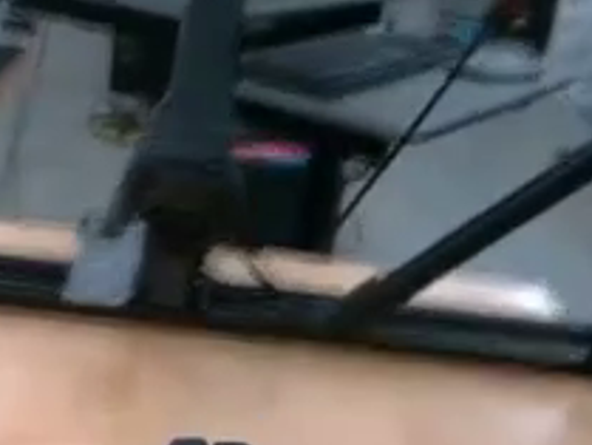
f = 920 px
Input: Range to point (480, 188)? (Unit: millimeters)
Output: Approximately 3957 mm
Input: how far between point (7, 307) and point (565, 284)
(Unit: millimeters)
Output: Approximately 2877 mm
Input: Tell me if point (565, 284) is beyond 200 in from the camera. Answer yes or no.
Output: No
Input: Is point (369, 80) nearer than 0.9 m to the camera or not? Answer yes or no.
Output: No
